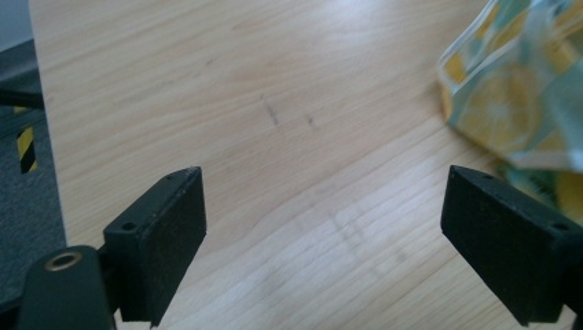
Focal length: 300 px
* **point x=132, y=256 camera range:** 2.5 inches
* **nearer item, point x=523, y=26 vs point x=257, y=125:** Point x=523, y=26
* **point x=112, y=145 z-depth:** 8.3 inches
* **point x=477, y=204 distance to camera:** 3.3 inches
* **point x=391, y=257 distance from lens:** 6.3 inches
